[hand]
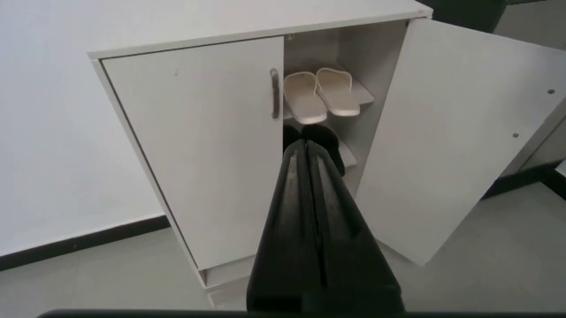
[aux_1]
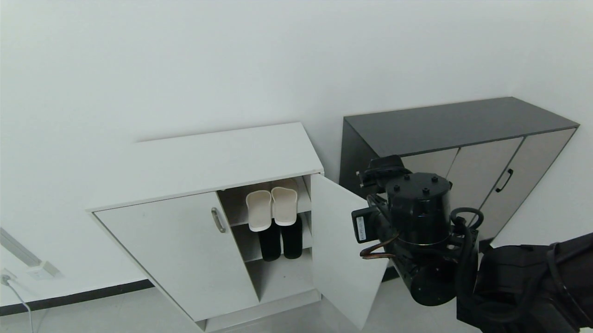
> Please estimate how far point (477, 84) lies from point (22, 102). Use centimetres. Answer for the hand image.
84.0
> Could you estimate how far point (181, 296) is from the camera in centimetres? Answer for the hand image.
84.1
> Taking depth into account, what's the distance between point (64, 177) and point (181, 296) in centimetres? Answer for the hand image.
45.2
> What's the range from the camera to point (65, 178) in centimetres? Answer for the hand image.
74.0
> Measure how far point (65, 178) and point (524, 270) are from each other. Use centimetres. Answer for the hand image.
138.6
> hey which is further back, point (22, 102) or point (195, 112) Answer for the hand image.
point (22, 102)
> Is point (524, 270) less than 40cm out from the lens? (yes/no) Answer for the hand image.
No
